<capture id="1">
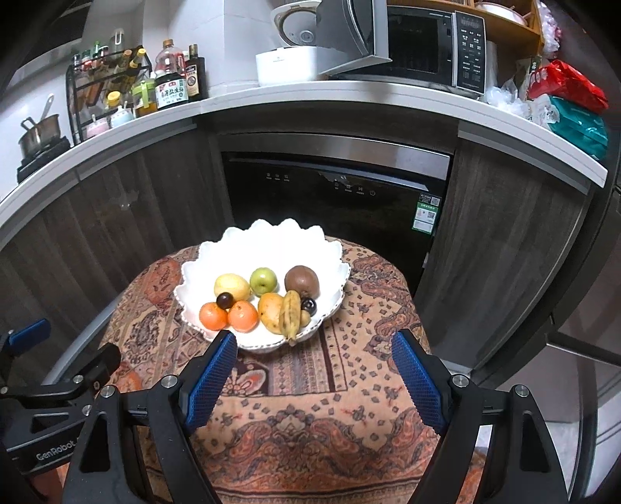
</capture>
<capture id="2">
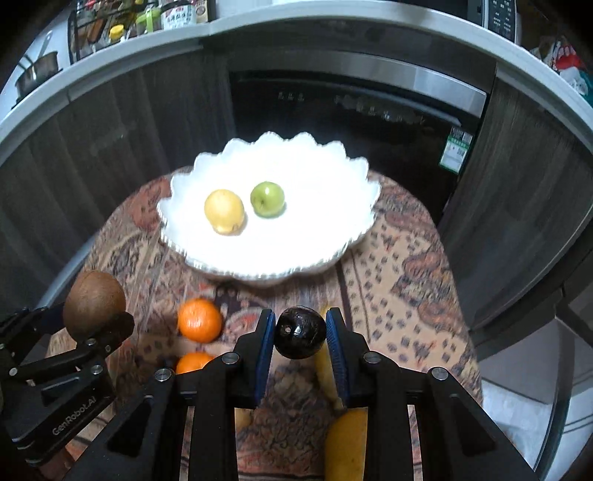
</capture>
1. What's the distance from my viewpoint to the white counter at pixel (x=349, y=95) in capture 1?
Approx. 345 mm
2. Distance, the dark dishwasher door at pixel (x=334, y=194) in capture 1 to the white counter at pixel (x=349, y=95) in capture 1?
Approx. 234 mm
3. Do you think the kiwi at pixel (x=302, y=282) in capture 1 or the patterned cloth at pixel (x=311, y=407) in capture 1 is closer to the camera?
The patterned cloth
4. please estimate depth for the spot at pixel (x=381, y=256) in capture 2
Approx. 281 mm
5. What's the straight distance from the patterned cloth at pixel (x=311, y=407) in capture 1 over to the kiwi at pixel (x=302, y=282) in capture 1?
Approx. 187 mm
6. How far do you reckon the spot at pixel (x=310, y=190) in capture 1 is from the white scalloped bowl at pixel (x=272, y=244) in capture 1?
Approx. 178 mm
